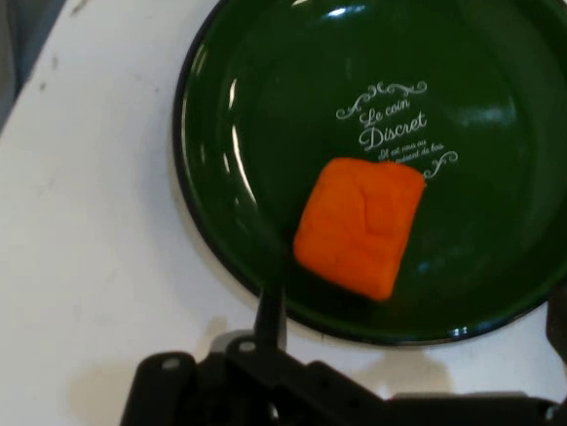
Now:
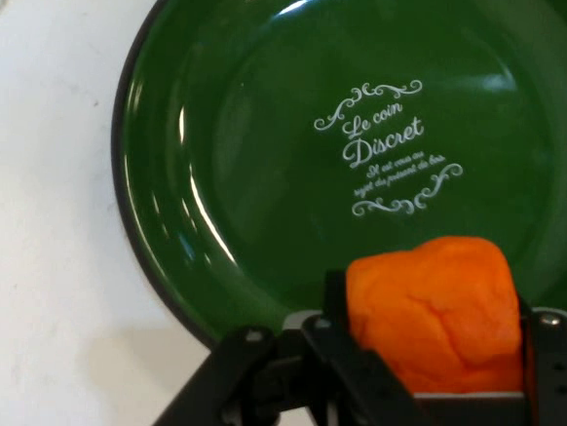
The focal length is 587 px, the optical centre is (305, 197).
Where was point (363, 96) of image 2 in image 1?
[378, 92]
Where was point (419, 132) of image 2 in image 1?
[423, 124]
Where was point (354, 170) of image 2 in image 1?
[367, 152]
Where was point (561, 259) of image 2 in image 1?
[534, 232]
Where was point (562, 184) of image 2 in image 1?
[538, 174]
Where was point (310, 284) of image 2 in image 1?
hidden
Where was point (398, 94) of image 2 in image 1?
[407, 92]
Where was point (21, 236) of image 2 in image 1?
[85, 184]
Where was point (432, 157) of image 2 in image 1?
[433, 145]
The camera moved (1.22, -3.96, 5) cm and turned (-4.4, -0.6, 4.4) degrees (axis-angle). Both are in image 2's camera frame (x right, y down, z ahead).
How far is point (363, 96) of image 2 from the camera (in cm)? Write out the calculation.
Same point in image 1: (378, 92)
Lens distortion: small
Without the rotation = (378, 92) rotated by (4.4, 0.6, -4.4) degrees = (375, 39)
Disparity in y = 39 − 96 = -57 px
Pixels from centre = 39 − 197 = -158 px
Depth = (focal length × move down − pixels from centre × move ahead) / disparity = (587 × (-3.96) − (-158) × 5) / (-57) = (-2324.52 − (-790)) / (-57) = -1534.52 / (-57) = 26.9 cm
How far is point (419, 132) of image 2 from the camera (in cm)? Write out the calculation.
Same point in image 1: (423, 124)
Lens distortion: small
Without the rotation = (423, 124) rotated by (4.4, 0.6, -4.4) degrees = (423, 68)
Disparity in y = 68 − 132 = -64 px
Pixels from centre = 68 − 197 = -129 px
Depth = (focal length × move down − pixels from centre × move ahead) / disparity = (587 × (-3.96) − (-129) × 5) / (-64) = (-2324.52 − (-645)) / (-64) = -1679.52 / (-64) = 26.2 cm
